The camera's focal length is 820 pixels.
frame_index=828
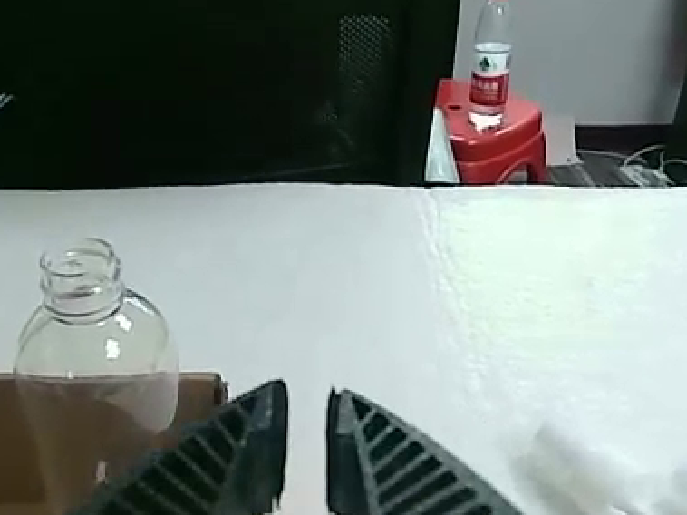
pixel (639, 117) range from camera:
2023 mm
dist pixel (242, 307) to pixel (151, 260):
76 mm
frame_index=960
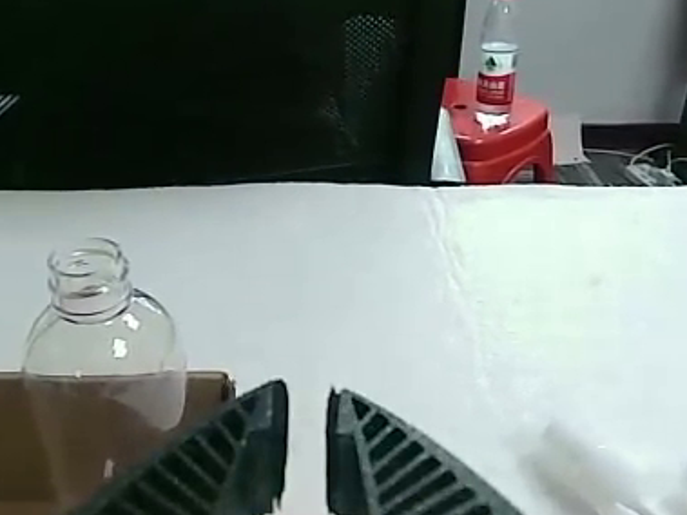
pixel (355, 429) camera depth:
121 mm
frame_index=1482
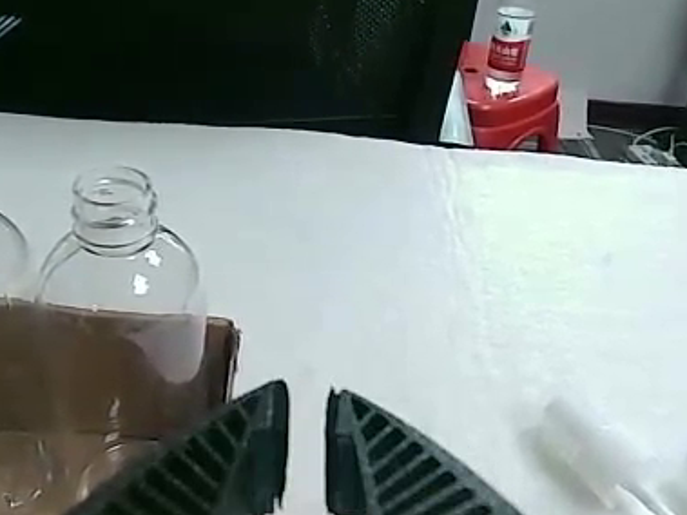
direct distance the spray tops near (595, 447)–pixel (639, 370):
77 mm
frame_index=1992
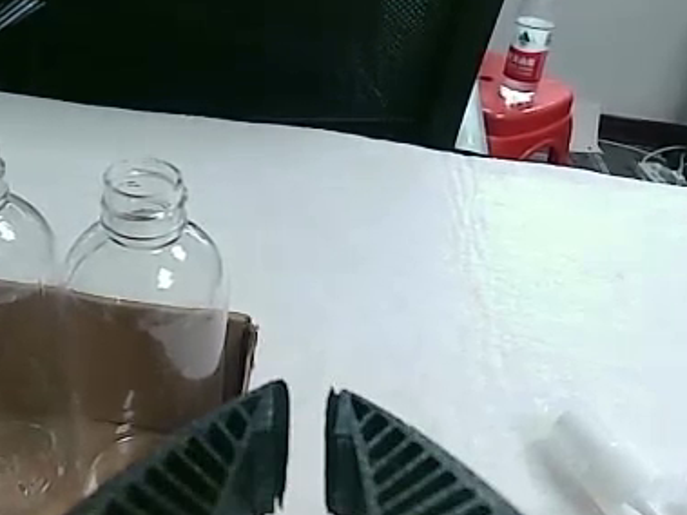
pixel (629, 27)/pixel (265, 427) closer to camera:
pixel (265, 427)
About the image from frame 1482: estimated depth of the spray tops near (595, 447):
338 mm
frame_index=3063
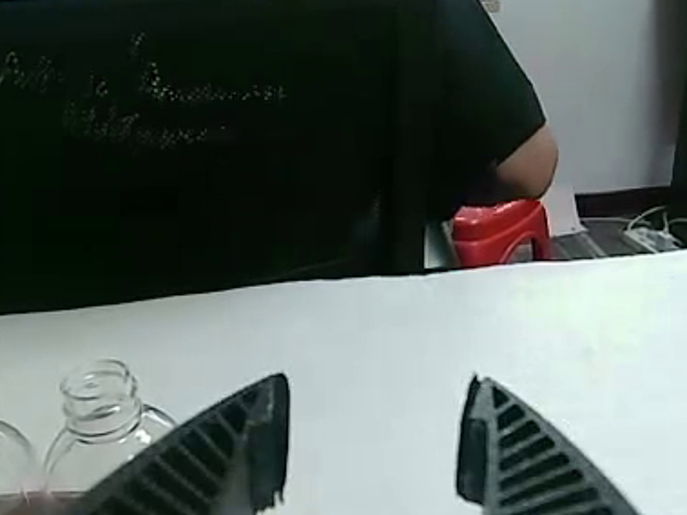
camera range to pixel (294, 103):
560 mm
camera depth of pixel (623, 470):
362 mm
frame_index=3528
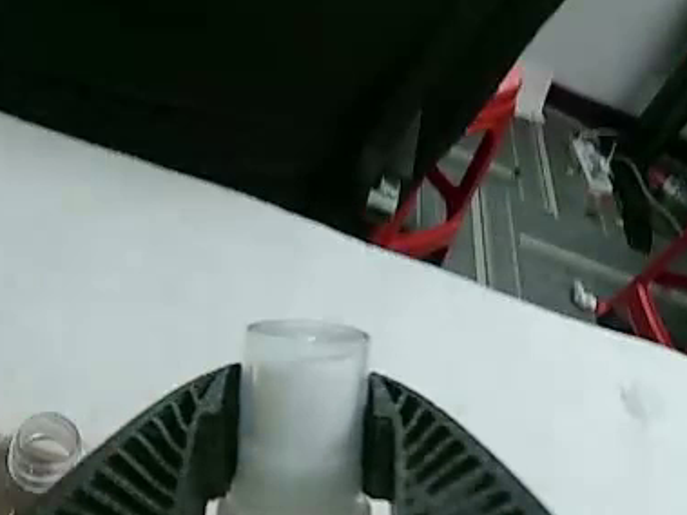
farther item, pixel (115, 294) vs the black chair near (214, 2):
the black chair near (214, 2)
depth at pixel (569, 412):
553 mm
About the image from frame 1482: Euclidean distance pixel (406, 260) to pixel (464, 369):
87 mm
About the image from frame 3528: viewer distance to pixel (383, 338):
529 mm
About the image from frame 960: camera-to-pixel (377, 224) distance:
527 mm
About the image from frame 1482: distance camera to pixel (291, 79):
708 mm
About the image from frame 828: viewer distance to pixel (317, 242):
507 mm
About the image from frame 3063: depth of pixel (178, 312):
517 mm
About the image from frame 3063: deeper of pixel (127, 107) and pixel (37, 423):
pixel (127, 107)
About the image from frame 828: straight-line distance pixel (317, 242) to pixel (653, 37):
1660 mm
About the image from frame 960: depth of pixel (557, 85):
2000 mm
